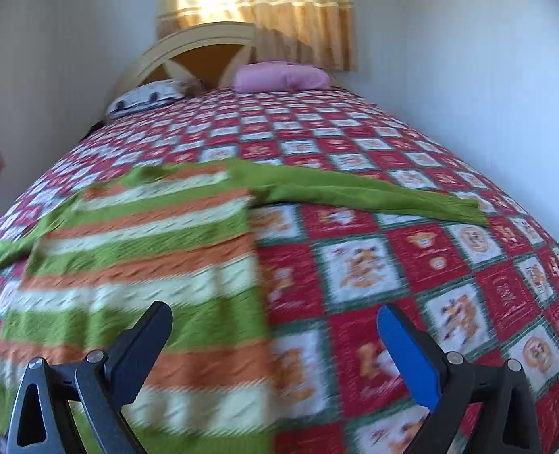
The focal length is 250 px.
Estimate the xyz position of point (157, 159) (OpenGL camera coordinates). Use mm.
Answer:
(-314, 177, -571)

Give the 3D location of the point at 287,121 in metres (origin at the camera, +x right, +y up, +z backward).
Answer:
(0.029, 0.343, -0.758)

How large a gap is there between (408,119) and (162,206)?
2162 millimetres

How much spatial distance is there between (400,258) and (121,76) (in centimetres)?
218.9

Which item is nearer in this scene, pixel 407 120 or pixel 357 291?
pixel 357 291

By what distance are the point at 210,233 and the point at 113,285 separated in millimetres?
144

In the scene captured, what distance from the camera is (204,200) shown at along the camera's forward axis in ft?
1.234

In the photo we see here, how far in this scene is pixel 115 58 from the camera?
1.306 meters

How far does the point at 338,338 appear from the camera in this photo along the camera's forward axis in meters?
0.208

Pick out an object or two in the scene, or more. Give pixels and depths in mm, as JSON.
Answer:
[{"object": "red patchwork bedspread", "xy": [452, 276], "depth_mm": 243}]

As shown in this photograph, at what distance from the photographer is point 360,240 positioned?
0.987ft

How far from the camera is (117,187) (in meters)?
0.457

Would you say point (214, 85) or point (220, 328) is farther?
point (214, 85)

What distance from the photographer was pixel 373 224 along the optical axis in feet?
1.057

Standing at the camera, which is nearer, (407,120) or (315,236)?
(315,236)

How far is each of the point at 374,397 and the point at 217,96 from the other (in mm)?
1496

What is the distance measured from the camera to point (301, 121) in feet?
2.469

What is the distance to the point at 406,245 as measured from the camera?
0.288 m
